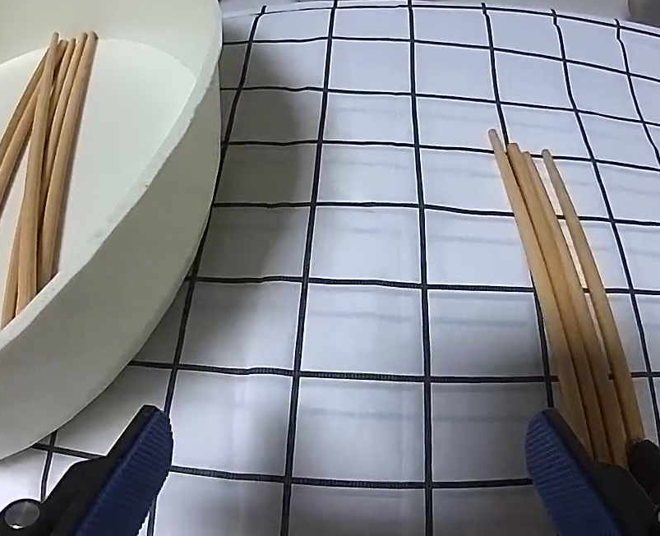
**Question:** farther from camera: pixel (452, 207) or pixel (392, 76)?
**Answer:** pixel (392, 76)

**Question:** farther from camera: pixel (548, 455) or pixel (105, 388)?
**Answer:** pixel (105, 388)

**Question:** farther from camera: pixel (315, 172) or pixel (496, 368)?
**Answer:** pixel (315, 172)

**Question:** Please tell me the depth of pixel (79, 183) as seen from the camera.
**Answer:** ~8.0 in

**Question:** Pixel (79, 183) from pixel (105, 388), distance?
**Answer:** ~3.7 in

